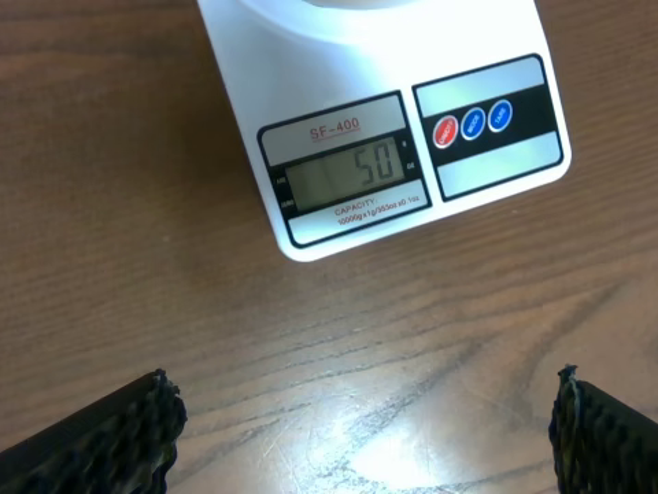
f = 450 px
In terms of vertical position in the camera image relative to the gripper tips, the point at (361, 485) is further down.
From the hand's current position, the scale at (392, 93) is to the right.
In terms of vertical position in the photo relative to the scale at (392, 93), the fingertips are further down.
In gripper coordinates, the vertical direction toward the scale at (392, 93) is up.
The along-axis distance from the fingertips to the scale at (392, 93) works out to 14.1 cm.
